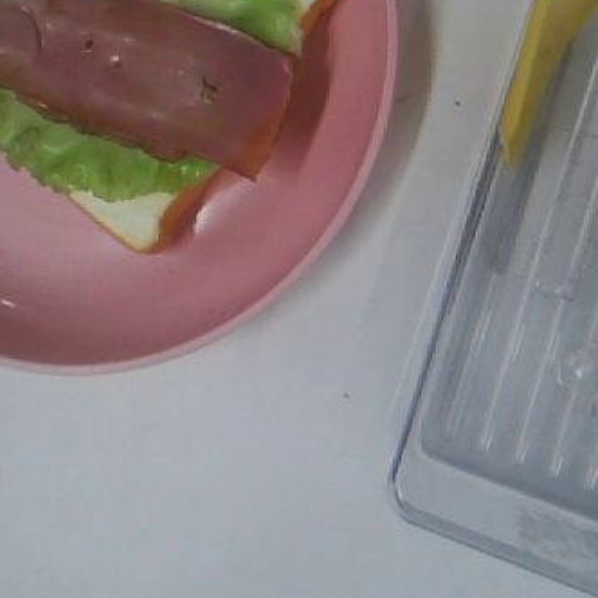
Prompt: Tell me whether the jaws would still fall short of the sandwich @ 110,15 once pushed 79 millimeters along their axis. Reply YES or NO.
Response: YES.

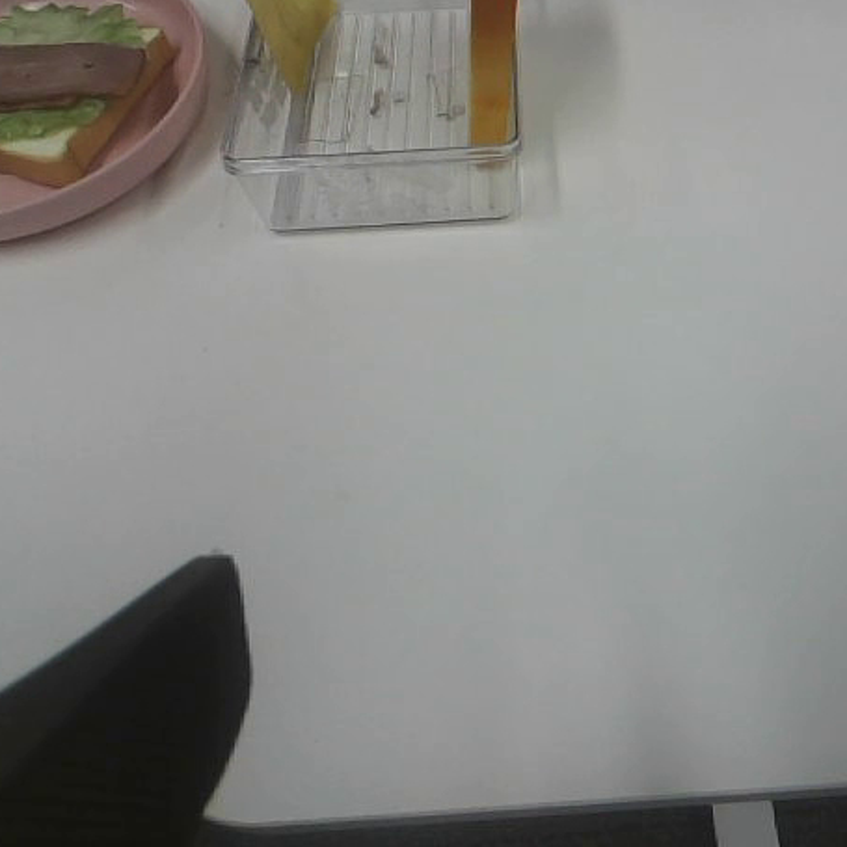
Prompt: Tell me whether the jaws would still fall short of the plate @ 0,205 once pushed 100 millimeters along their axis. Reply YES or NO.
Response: YES.

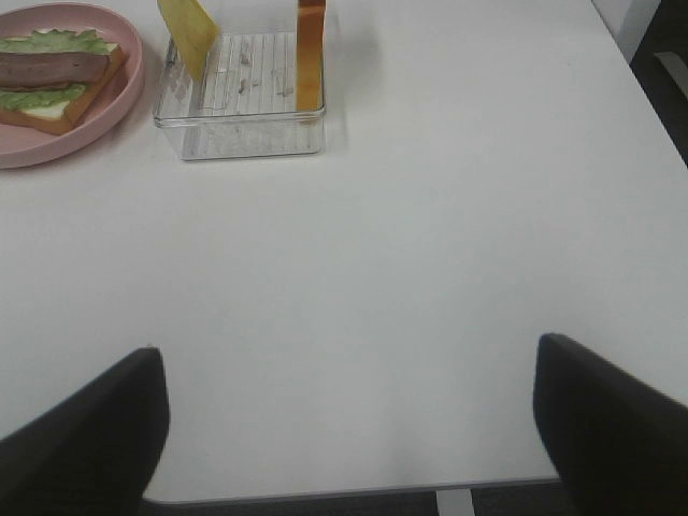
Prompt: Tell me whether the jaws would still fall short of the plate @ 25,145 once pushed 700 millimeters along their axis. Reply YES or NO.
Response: NO.

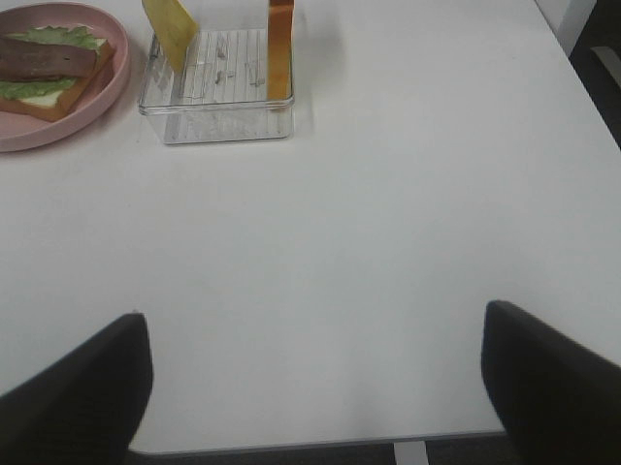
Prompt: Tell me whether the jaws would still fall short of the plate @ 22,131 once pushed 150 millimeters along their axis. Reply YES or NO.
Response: YES.

